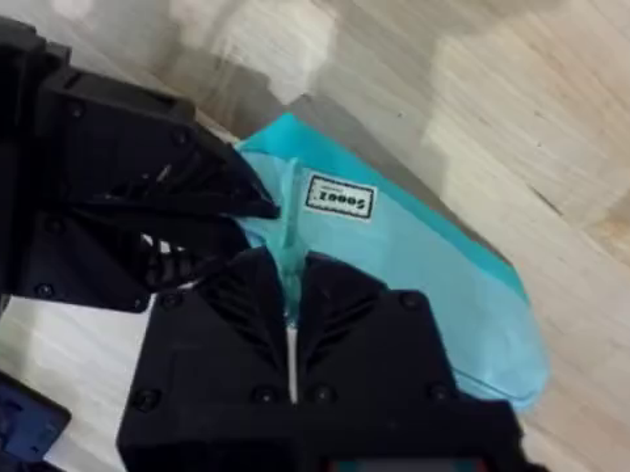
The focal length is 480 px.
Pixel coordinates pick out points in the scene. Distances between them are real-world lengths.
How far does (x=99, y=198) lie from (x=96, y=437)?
0.33 m

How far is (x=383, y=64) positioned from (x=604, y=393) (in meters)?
0.30

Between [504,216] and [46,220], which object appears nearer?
[46,220]

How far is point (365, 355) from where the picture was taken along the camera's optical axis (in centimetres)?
14.4

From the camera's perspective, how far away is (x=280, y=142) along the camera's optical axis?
0.24 meters

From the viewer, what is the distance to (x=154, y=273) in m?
0.20

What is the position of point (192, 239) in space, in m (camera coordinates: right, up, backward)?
(-0.051, -0.001, -0.198)

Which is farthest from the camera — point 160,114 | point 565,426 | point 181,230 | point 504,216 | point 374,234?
point 565,426

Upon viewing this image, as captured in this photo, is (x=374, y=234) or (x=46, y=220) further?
(x=374, y=234)

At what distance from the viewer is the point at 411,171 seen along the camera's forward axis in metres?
0.31

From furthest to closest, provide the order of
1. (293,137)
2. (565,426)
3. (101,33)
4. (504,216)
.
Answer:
1. (565,426)
2. (504,216)
3. (101,33)
4. (293,137)

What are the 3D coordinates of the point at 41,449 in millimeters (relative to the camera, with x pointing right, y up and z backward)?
(-240, -187, -409)

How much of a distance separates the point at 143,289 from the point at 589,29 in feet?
0.90

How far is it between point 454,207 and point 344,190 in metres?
0.12

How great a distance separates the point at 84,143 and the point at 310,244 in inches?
4.05

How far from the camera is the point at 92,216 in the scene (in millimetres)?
177

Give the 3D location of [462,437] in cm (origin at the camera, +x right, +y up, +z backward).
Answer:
(3.0, -4.1, -9.9)

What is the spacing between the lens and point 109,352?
0.38 metres

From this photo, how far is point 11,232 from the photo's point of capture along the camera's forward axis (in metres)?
0.16

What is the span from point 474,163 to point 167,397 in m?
0.24

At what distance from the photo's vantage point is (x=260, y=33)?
27.8 cm

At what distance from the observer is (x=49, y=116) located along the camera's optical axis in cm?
15.4

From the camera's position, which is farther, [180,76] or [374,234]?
[180,76]
